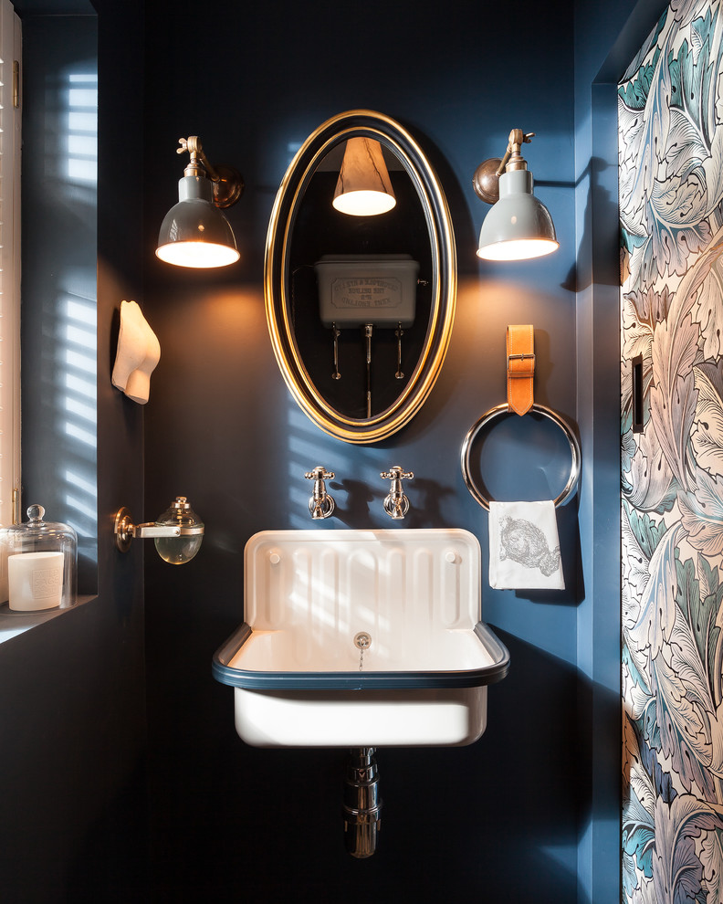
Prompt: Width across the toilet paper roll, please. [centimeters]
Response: approx. 10cm

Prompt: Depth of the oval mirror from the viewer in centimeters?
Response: approx. 145cm

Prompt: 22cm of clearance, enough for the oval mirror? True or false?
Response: false

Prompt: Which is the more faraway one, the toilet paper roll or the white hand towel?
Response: the white hand towel

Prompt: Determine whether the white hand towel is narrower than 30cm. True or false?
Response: true

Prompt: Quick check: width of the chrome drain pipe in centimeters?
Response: approx. 7cm

